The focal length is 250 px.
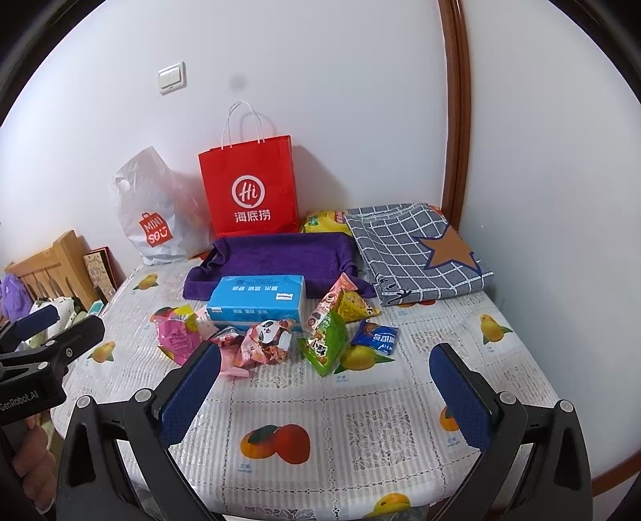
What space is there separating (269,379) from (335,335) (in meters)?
0.111

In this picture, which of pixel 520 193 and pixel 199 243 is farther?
pixel 199 243

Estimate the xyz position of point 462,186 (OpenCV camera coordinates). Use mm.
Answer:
(411, -257, 626)

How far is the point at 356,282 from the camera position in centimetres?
44.8

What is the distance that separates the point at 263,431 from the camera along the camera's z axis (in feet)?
0.810

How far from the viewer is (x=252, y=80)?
0.480 meters

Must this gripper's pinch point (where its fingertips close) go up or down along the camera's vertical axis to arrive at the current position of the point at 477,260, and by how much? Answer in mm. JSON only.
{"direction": "up", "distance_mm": 64}

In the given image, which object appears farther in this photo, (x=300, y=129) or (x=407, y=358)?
(x=300, y=129)

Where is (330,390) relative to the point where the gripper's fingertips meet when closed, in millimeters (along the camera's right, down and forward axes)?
(6, 116, 165)

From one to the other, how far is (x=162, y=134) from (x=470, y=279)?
0.875m

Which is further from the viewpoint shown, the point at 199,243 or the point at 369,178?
the point at 369,178

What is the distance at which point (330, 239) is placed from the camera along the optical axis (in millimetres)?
604

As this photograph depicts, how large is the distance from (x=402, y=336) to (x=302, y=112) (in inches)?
22.73

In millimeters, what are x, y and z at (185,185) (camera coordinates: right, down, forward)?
(-420, -262, 625)

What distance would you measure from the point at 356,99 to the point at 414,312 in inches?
21.48

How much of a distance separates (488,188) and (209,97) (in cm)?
78.1

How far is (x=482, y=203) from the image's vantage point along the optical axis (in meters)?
0.559

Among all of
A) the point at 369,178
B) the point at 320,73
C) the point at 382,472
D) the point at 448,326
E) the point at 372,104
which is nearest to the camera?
the point at 382,472

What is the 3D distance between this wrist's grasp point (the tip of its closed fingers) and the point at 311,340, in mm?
219

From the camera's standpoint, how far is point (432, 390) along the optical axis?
280mm

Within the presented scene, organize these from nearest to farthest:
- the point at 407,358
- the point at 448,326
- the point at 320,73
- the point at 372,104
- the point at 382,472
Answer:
the point at 382,472 → the point at 407,358 → the point at 448,326 → the point at 320,73 → the point at 372,104

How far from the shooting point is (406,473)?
19.4cm

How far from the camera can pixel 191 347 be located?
0.316m

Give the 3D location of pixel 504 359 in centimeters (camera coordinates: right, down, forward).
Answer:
(28.2, 13.7, 29.7)

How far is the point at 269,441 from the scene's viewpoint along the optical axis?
236mm

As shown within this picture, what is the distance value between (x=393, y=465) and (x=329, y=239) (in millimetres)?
500

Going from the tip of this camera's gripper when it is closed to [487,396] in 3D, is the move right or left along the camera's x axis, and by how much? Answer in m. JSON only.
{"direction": "right", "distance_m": 0.054}
